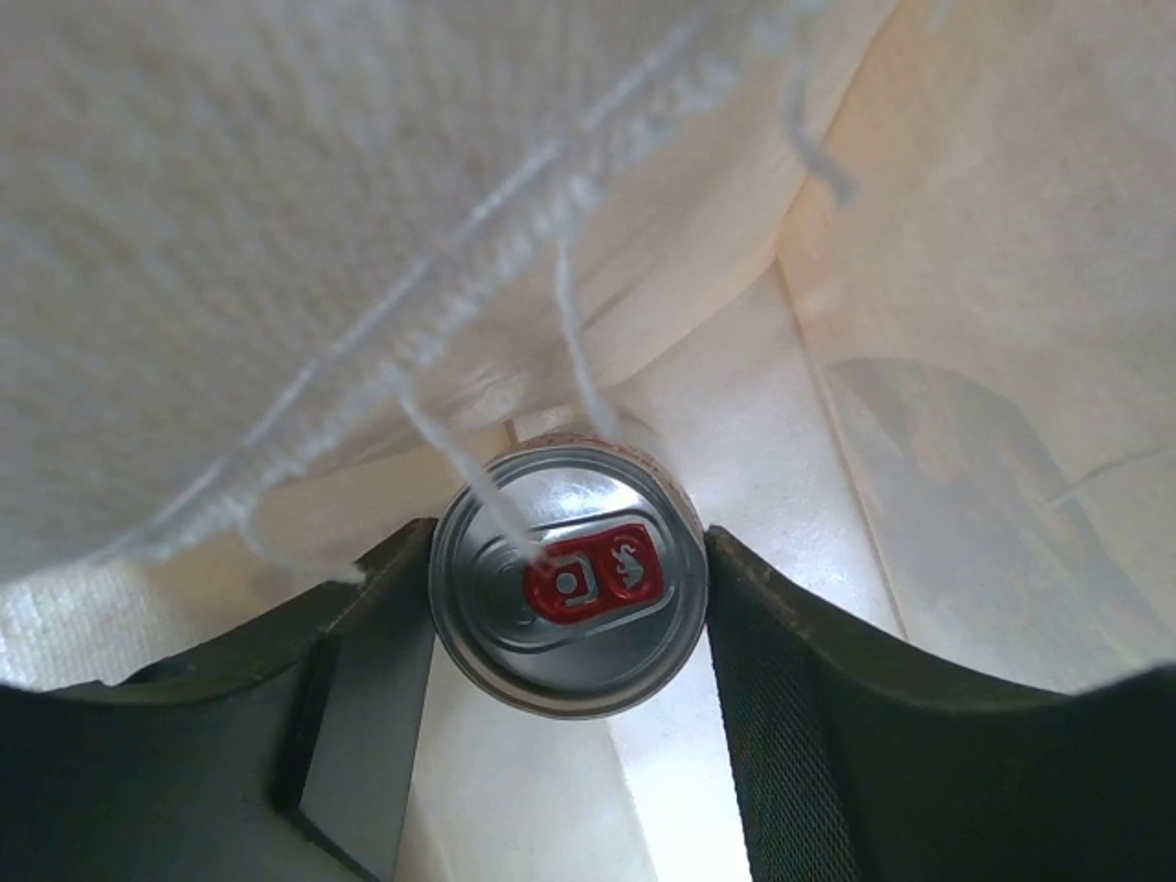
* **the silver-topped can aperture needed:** 50 mm
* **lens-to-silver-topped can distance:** 128 mm
